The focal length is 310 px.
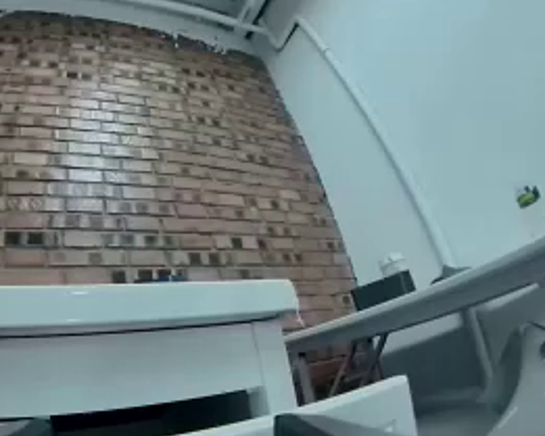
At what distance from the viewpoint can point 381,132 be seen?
4.238 feet

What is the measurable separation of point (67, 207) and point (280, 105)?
1219 mm

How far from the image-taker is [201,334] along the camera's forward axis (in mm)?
391

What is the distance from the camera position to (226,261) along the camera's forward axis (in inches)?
39.82

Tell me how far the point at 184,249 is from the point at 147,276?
6.20 inches

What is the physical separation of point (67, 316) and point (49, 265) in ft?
1.800

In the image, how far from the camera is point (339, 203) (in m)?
1.434

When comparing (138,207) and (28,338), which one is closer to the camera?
(28,338)

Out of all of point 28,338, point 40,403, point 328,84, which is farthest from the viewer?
point 328,84

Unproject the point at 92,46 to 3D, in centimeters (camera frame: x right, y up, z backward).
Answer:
(-75.5, 82.3, -120.7)

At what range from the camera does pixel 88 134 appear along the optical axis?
95.8 centimetres

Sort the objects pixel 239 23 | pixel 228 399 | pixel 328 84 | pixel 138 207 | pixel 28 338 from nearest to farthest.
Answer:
pixel 28 338 < pixel 228 399 < pixel 138 207 < pixel 328 84 < pixel 239 23

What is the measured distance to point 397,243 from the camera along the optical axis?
122.6cm

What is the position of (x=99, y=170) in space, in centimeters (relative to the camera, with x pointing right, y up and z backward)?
(-54.6, 17.1, -91.3)

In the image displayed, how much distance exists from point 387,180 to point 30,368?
1.282 m

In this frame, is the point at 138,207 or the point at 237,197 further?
the point at 237,197

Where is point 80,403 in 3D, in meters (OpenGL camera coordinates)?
(-0.196, -0.206, -0.261)

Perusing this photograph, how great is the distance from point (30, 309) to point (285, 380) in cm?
35.1

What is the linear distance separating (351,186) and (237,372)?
111.6cm

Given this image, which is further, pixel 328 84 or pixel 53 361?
pixel 328 84

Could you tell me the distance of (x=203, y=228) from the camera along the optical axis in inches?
40.38

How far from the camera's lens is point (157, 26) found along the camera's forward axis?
152.9 cm

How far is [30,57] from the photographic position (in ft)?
3.262
